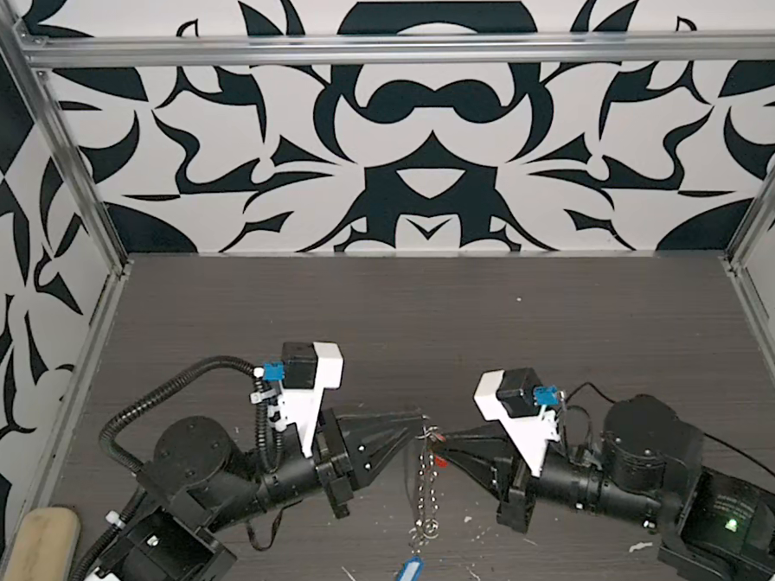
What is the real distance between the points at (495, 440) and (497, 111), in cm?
65.3
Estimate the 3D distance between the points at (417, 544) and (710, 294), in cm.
73.2
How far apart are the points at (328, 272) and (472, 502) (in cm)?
53.3
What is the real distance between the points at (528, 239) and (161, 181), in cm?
68.1
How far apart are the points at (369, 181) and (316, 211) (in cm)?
12.1
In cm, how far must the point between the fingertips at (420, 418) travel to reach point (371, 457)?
5.7
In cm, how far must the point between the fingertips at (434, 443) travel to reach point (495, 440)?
6.9
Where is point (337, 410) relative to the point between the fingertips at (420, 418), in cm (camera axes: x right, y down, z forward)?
-7.4, -1.0, -1.5
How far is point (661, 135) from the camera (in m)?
1.083
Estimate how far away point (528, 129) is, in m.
1.084
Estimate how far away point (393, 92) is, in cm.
102.6
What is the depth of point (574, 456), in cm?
55.3
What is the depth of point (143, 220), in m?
1.214
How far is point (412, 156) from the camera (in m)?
1.115
